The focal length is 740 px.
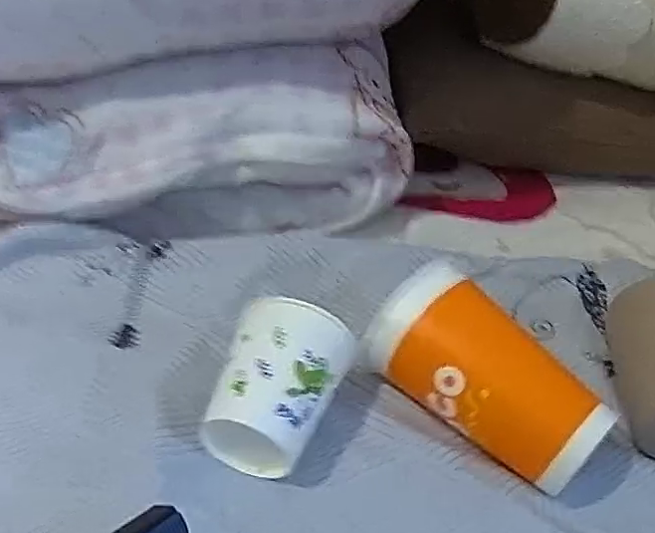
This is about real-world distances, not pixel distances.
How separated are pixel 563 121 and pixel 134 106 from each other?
378mm

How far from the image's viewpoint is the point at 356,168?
54.9 cm

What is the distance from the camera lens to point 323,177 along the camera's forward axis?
53.9cm

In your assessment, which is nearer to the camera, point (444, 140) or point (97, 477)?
point (97, 477)

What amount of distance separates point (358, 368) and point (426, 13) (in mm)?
386

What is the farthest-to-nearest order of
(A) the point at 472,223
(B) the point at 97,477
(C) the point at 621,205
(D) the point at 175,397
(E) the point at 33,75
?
(C) the point at 621,205, (A) the point at 472,223, (E) the point at 33,75, (D) the point at 175,397, (B) the point at 97,477

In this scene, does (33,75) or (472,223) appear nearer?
(33,75)

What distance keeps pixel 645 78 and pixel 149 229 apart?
455mm

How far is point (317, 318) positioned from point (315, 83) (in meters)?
0.20

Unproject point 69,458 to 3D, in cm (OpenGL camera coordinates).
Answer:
(-14.4, -10.2, -38.2)

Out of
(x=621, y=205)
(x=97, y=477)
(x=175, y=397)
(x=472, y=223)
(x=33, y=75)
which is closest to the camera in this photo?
(x=97, y=477)

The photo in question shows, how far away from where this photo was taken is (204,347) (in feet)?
1.48

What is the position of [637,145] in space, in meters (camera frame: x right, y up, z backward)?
(0.294, 0.121, -0.665)

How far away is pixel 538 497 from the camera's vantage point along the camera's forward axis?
1.278 feet

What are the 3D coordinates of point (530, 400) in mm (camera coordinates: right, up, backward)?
(106, -70, -377)

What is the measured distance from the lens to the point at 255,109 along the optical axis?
505 millimetres

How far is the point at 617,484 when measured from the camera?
40.0 centimetres

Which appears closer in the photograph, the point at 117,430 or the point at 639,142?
the point at 117,430

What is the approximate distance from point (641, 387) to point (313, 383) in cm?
19.3

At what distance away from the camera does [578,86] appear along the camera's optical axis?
2.108 ft

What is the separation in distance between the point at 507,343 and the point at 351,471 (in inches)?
4.37

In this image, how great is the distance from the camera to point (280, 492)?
38.4 cm

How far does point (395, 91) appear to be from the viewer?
0.65m
